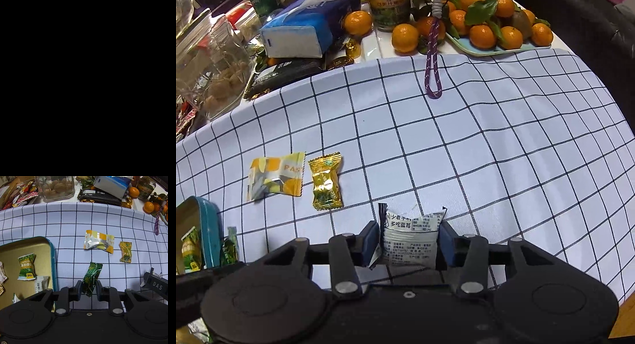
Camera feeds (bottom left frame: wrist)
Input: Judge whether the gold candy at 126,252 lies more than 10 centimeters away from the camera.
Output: Yes.
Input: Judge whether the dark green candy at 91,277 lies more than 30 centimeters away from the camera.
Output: No.
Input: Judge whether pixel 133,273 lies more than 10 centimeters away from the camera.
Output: Yes.
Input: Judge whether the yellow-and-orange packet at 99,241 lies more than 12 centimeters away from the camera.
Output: Yes.
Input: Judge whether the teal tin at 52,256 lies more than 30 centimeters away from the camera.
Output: No.
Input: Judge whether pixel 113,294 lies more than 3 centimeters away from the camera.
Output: Yes.
